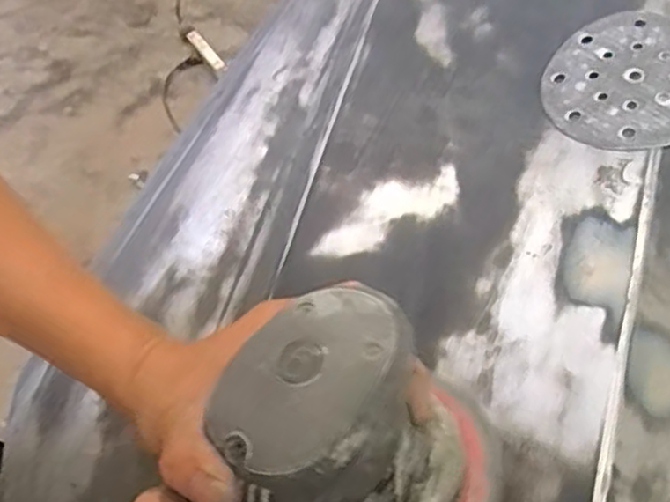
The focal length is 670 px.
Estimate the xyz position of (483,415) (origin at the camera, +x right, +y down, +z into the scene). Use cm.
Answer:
(9.5, 10.4, 41.2)

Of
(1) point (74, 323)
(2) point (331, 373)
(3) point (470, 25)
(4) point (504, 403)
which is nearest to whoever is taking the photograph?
(2) point (331, 373)

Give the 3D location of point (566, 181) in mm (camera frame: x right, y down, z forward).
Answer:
(171, -50, 480)

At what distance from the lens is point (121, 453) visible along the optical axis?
494 mm

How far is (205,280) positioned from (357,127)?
0.176 metres

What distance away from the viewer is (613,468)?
36.5 cm

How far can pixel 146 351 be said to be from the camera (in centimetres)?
34.7

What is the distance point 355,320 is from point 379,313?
0.012 metres

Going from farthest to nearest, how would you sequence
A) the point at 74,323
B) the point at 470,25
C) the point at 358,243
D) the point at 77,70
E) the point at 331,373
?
the point at 77,70, the point at 470,25, the point at 358,243, the point at 74,323, the point at 331,373

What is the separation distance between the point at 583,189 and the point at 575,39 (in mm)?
154

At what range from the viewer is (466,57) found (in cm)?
58.5

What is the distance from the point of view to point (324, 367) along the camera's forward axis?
0.272 m

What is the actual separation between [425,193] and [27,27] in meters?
1.927

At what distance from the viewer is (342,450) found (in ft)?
0.866

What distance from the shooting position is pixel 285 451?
0.261 m

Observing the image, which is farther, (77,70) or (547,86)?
(77,70)

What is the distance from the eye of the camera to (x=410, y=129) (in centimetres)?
55.9

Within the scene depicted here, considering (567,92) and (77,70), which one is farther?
(77,70)

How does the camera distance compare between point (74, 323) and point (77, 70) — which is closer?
point (74, 323)

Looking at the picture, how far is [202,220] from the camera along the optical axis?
58.4 cm

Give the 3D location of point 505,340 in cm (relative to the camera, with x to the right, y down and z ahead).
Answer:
(11.5, 6.0, 43.5)

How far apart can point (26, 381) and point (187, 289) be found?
0.460 feet

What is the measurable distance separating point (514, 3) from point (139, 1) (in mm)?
1753
